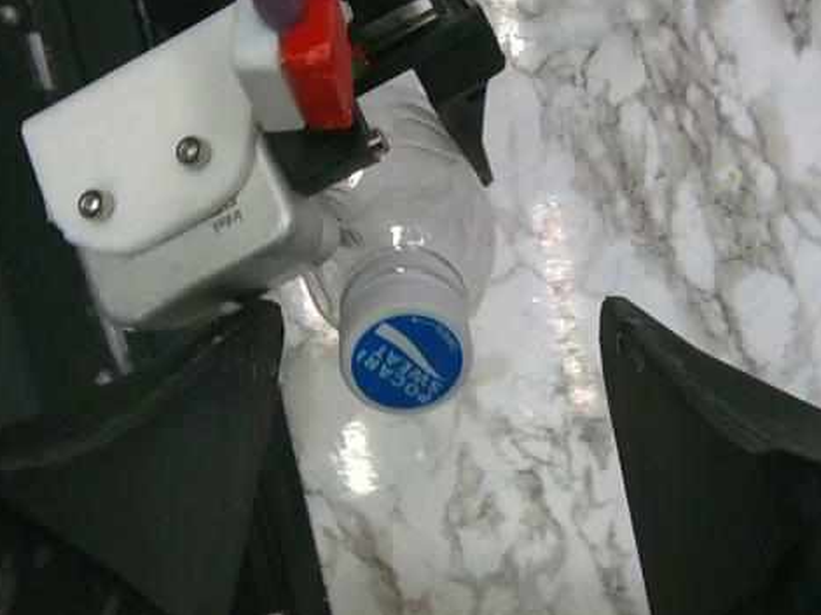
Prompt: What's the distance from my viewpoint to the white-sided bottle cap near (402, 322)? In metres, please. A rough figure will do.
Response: 0.15 metres

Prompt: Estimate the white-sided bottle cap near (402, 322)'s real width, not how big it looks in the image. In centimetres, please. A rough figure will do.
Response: 3 centimetres

